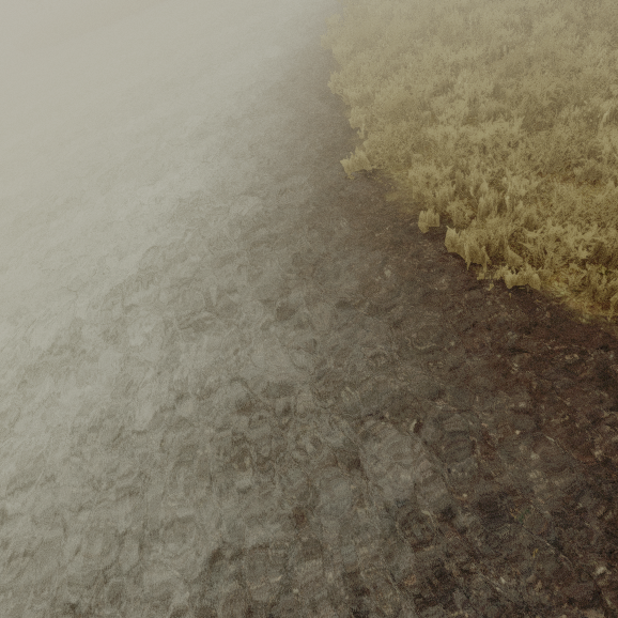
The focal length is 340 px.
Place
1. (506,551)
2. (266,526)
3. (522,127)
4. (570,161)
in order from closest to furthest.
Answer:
(506,551) < (266,526) < (570,161) < (522,127)

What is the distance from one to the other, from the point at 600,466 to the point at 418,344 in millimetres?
1750

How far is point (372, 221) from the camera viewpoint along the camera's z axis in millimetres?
5135

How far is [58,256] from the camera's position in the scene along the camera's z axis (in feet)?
24.3

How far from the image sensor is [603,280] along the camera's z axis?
3322 mm

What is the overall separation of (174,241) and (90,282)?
1802 mm

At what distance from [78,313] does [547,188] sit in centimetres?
752

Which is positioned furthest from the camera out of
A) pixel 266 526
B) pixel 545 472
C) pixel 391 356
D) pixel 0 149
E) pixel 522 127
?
pixel 0 149

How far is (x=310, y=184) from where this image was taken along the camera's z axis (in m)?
6.17

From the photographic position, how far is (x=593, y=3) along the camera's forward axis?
6.51m

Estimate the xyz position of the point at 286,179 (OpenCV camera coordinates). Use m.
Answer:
(-0.44, -2.49, 6.50)

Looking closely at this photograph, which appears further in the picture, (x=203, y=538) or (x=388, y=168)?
(x=388, y=168)

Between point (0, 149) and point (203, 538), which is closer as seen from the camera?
point (203, 538)

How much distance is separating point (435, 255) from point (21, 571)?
5.92m

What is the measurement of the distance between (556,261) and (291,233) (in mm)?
3539

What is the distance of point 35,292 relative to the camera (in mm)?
6799

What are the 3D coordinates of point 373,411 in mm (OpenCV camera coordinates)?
(667, 1050, 3564)

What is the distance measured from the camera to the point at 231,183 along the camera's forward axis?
703cm

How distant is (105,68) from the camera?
17.8 m

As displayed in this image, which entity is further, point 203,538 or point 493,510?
point 203,538

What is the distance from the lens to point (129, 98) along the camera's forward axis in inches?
513

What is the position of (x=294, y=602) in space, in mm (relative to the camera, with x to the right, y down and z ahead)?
(-120, 2425, 2872)
